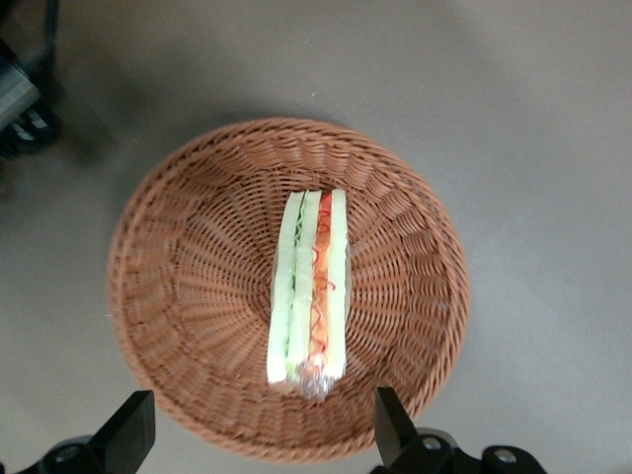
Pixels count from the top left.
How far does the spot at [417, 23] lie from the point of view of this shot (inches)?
about 12.4 inches
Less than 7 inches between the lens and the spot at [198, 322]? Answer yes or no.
no
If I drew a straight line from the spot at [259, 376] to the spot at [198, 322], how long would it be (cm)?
about 7.8 centimetres
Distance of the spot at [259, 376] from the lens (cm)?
about 36.7 centimetres
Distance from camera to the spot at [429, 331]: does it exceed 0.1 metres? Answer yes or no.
yes
